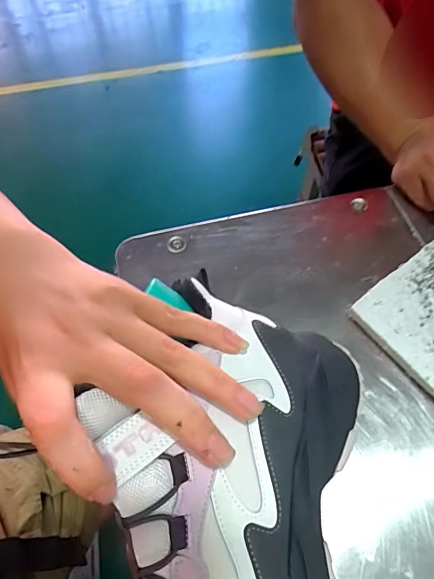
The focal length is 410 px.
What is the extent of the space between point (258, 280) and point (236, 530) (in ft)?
0.81

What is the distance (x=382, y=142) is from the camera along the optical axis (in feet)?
1.58

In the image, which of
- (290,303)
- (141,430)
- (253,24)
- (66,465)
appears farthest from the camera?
(253,24)

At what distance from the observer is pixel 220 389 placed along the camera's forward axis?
7.87 inches

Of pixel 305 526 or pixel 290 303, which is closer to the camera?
pixel 305 526

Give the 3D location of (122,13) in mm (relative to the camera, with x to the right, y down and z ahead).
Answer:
(-445, -1296, 2048)

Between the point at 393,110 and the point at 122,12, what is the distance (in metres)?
2.04

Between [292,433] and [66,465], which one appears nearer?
[66,465]

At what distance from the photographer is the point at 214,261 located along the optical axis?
40.4 cm

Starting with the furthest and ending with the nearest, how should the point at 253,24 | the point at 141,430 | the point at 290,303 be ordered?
the point at 253,24, the point at 290,303, the point at 141,430

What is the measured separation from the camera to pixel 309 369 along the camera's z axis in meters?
0.25

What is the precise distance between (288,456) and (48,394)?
12.4 cm

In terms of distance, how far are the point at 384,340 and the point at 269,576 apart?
0.22 m

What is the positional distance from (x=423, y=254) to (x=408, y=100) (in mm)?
186

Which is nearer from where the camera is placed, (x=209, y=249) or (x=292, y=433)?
(x=292, y=433)

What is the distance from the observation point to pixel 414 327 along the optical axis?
1.112 feet

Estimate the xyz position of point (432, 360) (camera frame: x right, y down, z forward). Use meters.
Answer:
(0.174, 0.058, 0.323)

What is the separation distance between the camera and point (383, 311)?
34.8 cm

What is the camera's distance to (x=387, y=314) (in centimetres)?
34.6

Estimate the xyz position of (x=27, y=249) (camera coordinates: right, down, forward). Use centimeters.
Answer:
(-10.5, -2.1, 23.3)

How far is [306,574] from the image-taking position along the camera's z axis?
187mm

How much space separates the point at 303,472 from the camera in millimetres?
217

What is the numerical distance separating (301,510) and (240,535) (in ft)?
0.14
